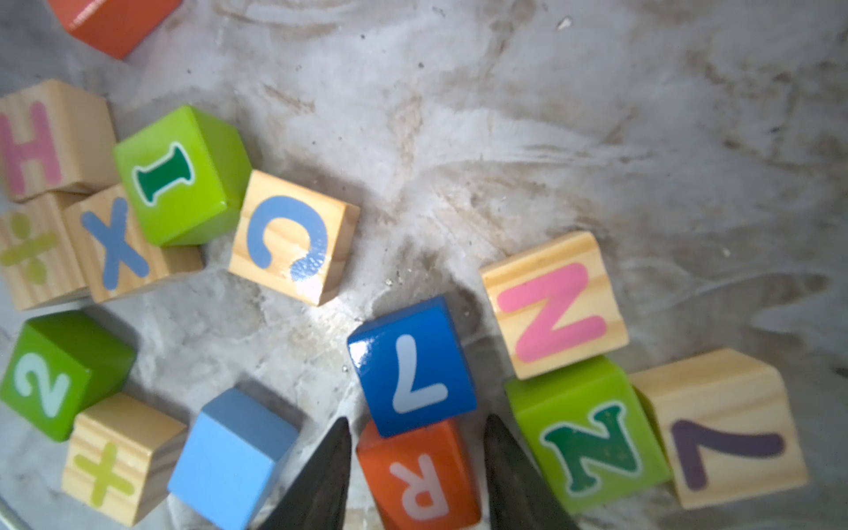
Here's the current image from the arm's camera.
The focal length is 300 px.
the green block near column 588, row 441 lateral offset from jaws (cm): 4 to the right
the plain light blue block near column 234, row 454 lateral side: left
